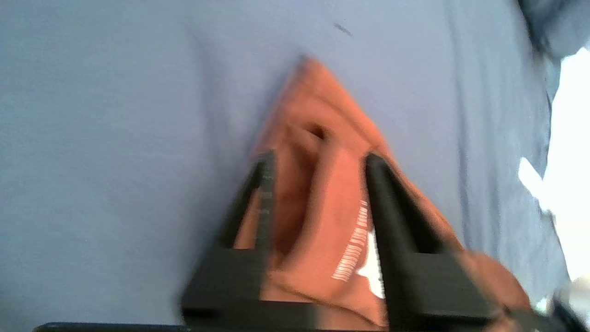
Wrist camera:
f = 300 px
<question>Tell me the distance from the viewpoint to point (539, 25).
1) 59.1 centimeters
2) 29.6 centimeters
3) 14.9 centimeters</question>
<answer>1</answer>
